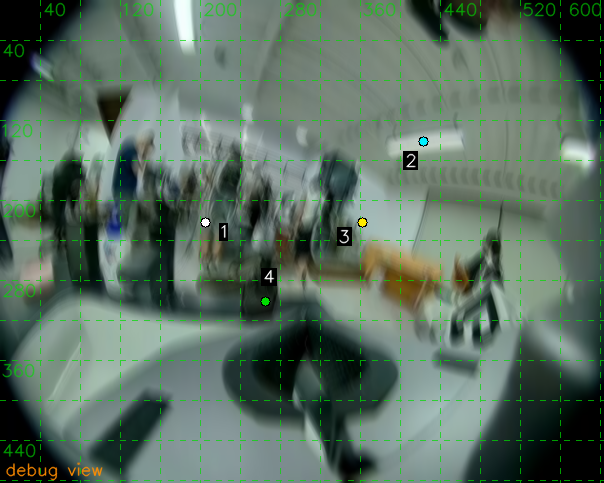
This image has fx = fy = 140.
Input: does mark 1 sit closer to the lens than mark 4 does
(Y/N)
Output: N
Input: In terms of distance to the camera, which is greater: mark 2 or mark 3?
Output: mark 3
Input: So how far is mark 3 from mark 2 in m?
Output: 2.91 m
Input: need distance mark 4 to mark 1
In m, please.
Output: 1.74 m
